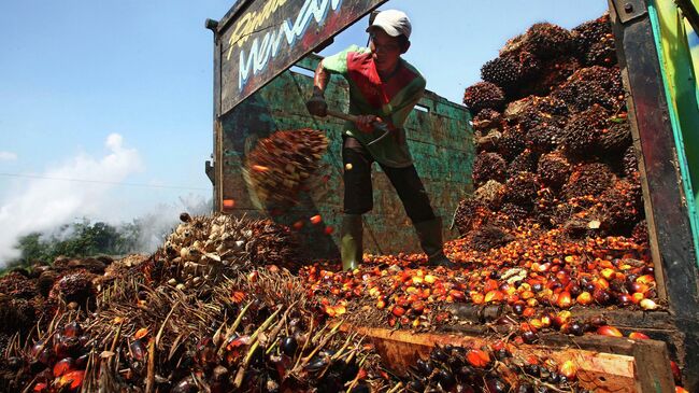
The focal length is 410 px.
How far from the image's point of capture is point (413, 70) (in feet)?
16.2

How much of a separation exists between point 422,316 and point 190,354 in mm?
1546

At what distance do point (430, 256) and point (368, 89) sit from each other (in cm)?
211

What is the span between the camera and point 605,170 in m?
6.74

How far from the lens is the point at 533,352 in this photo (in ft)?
6.62

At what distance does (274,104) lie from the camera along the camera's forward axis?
632 centimetres

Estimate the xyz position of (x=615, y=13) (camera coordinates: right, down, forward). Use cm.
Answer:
(148, -102, 229)

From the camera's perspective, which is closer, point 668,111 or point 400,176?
point 668,111

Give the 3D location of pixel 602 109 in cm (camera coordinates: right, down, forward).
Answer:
(422, -145, 686)

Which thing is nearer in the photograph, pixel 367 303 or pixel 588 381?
pixel 588 381

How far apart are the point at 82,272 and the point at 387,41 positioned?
13.0ft

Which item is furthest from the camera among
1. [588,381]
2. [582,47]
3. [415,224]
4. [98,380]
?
[582,47]

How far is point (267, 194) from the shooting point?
5.53 m

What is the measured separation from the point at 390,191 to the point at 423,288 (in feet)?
15.0

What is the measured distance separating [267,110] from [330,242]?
7.47 ft

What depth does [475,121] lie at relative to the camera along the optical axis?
9.59 metres

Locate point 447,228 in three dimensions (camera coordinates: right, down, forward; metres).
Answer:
(2.11, 0.69, 8.82)

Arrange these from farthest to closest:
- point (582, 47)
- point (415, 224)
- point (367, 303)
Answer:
point (582, 47)
point (415, 224)
point (367, 303)

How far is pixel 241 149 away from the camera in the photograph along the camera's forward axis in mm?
5914

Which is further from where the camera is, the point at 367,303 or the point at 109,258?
the point at 109,258

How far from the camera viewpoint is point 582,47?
8297 millimetres

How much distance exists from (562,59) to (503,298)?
25.2 ft

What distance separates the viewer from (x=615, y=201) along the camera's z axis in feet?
19.6
